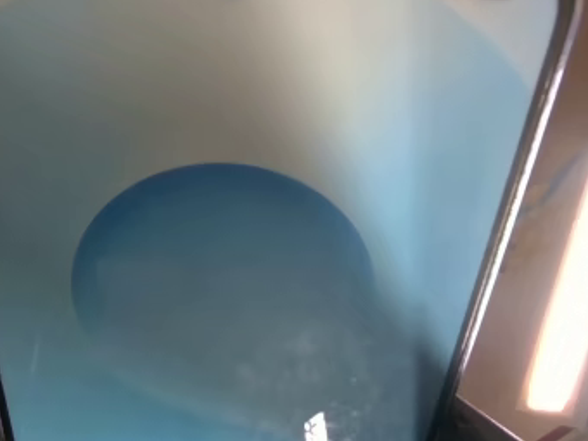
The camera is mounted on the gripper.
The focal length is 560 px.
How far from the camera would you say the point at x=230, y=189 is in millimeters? I'd estimate 68mm.
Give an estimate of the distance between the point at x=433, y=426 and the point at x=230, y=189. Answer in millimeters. They're about 50mm apart.
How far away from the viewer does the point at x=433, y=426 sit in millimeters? Roughly 90mm.
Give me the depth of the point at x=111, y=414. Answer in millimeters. The depth is 83mm.
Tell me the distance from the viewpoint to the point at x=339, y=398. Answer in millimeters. It's roughly 85mm from the lens.
